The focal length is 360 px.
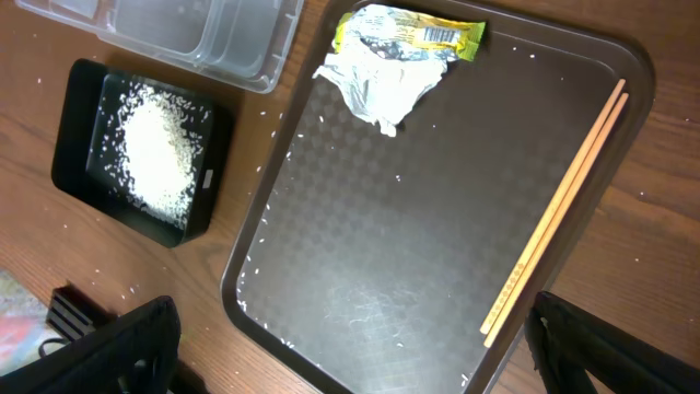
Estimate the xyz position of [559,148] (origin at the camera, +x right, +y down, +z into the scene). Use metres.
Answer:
(0.181, -0.040, 0.300)

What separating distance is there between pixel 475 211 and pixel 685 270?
15.9 centimetres

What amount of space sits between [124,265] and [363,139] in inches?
15.81

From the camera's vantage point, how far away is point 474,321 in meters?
0.328

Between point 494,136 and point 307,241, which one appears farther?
point 307,241

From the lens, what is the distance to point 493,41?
0.318m

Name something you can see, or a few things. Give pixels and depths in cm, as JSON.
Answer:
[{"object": "brown serving tray", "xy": [415, 252], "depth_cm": 34.8}, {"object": "green-yellow snack wrapper", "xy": [413, 27], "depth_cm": 31.2}, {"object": "crumpled tissue", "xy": [383, 85], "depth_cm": 33.6}]

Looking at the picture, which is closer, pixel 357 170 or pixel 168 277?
pixel 357 170

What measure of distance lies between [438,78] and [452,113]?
0.035m

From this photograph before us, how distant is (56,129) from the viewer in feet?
1.850

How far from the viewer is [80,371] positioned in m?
0.063

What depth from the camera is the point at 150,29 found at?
476 millimetres

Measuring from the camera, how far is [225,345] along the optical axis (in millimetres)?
442

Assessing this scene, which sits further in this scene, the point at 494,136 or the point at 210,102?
the point at 210,102

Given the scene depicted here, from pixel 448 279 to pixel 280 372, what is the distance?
8.97 inches

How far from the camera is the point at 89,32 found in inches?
20.87

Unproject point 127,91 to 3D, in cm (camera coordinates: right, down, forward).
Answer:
(-31.0, -14.7, 49.7)

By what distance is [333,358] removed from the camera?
1.260 ft
